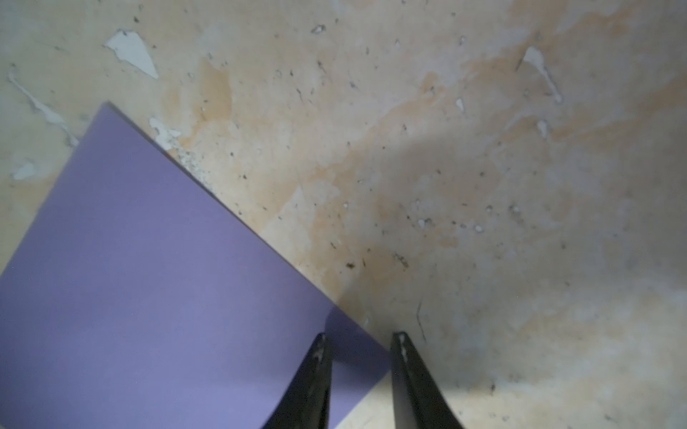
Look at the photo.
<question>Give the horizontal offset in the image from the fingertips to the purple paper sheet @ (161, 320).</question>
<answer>left 8.1 centimetres</answer>
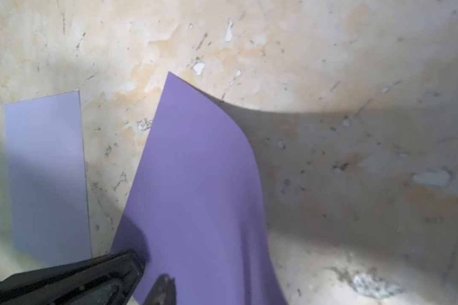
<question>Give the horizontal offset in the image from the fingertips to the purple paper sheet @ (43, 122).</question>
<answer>left 14.9 centimetres</answer>
